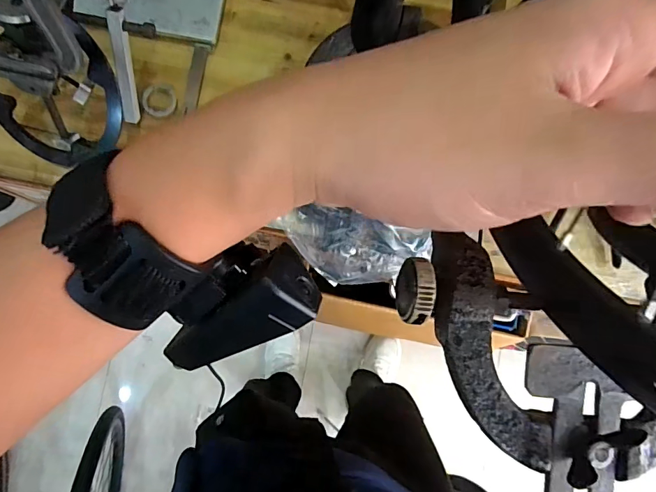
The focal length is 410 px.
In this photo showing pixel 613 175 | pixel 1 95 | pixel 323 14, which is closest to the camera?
pixel 613 175

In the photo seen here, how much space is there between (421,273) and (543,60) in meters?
0.090

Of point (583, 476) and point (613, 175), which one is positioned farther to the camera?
point (583, 476)

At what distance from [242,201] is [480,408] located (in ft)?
0.425

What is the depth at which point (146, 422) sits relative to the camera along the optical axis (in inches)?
46.50

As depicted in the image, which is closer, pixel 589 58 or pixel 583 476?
pixel 589 58

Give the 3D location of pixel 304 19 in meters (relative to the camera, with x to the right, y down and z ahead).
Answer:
(-0.038, -0.315, 0.576)

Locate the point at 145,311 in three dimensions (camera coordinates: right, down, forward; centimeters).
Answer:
(-6.0, 2.1, 12.5)

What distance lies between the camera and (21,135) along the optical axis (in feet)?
1.553

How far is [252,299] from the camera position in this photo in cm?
15.5

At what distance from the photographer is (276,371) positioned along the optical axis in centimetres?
117.1

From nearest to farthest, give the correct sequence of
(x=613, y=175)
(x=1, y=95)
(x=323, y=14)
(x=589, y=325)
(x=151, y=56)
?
(x=613, y=175), (x=589, y=325), (x=1, y=95), (x=151, y=56), (x=323, y=14)

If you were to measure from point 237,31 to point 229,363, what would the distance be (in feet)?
3.534

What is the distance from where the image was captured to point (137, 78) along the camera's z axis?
1.733 ft

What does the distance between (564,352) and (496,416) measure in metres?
0.037

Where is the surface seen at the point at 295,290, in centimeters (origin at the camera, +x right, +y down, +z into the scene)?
(-1.4, 1.8, 16.1)

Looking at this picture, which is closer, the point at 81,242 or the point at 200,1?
the point at 81,242

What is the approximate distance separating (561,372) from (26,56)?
506 mm

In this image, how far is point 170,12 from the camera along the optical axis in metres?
0.524

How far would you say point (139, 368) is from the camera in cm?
118.1

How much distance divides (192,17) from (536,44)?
1.806 feet

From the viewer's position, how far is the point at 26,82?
1.302 ft

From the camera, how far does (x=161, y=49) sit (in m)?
0.520
